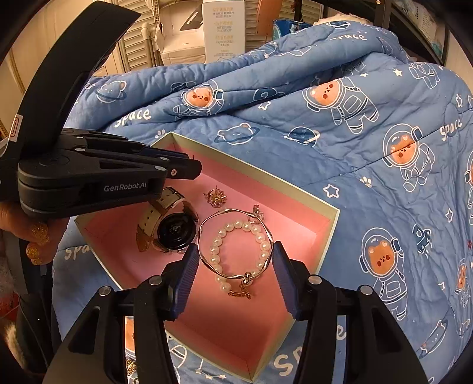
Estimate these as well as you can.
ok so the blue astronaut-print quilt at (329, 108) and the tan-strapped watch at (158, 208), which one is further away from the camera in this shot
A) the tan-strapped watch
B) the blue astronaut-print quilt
B)
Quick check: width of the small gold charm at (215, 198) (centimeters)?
2.0 centimeters.
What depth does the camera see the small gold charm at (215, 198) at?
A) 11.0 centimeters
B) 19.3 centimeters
B)
